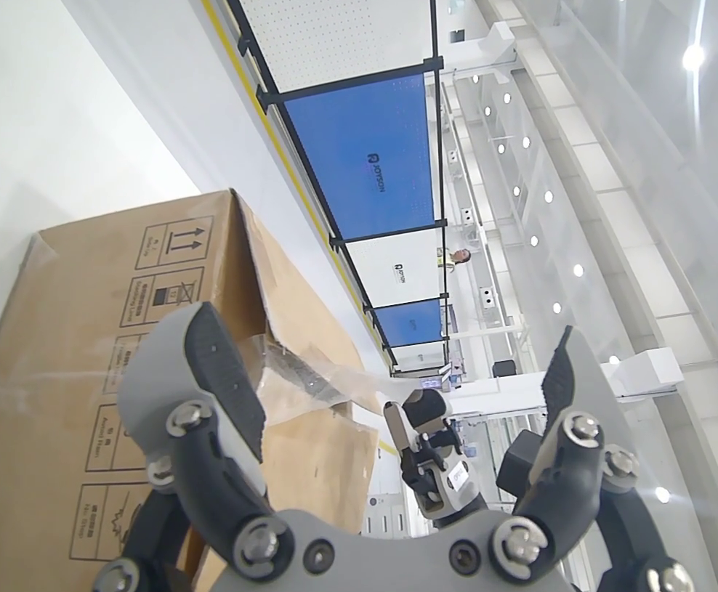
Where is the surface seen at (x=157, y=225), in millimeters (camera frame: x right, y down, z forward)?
(-130, -45, 234)

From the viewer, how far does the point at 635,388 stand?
4267 mm

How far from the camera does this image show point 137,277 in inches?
8.54

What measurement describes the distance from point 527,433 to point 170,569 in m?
0.301

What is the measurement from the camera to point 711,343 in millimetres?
3951

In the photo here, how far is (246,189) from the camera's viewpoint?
6.608 feet

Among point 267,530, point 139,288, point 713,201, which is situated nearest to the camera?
point 267,530

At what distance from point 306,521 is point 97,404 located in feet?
0.573

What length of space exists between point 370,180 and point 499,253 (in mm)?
5124

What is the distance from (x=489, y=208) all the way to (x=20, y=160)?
7.968m

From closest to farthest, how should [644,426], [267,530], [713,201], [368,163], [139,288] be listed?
[267,530] < [139,288] < [368,163] < [713,201] < [644,426]

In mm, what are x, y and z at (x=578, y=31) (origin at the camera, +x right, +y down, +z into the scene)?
(3589, -4397, 5342)

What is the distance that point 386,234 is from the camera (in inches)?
137.96

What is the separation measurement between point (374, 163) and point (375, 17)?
3.176 ft

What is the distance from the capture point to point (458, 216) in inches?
280.28

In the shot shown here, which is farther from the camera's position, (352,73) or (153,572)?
(352,73)

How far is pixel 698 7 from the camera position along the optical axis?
3.378 metres

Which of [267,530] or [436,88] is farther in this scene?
[436,88]

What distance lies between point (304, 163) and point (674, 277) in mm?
5128

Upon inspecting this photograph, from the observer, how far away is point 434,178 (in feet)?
9.562

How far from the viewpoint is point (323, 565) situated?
2.32 inches

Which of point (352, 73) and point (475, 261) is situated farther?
point (475, 261)

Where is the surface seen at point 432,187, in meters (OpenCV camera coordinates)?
(0.629, -0.932, 2.982)
